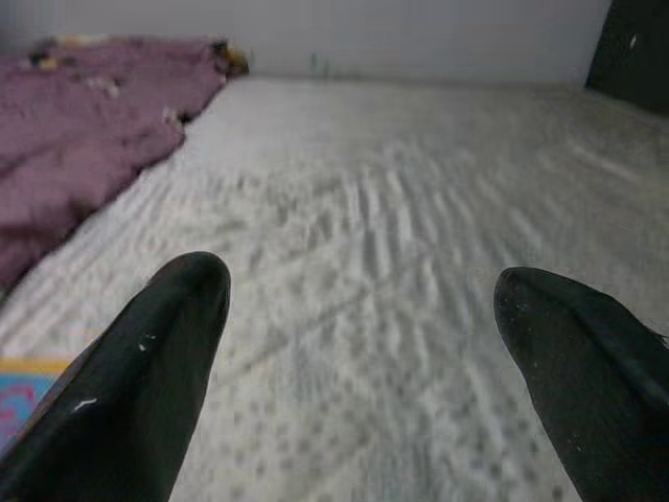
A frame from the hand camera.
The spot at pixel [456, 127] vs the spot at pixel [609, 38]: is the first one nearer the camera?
Yes.
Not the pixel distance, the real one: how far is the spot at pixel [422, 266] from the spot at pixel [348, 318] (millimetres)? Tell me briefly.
The distance is about 117 mm.
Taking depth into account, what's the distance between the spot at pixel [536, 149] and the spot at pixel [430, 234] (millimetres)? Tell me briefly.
About 444 mm, straight-line.
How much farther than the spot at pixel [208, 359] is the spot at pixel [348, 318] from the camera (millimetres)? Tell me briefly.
The spot at pixel [348, 318] is 279 mm farther back.
